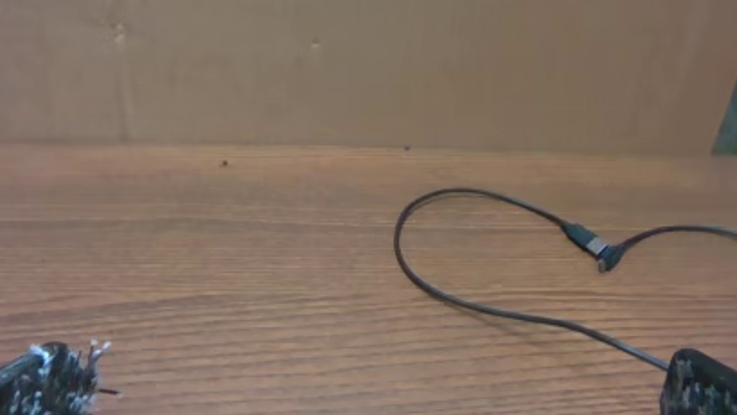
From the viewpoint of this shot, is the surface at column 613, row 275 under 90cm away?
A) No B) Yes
B)
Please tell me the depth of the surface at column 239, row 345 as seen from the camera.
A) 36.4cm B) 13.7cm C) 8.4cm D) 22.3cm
A)
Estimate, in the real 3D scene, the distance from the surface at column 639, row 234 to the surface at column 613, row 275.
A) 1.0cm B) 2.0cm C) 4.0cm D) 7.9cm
D)
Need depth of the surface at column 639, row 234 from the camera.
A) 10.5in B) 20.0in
B)
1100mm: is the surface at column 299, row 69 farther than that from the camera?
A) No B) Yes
A)
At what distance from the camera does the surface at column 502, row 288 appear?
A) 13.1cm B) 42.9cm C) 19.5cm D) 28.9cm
B)
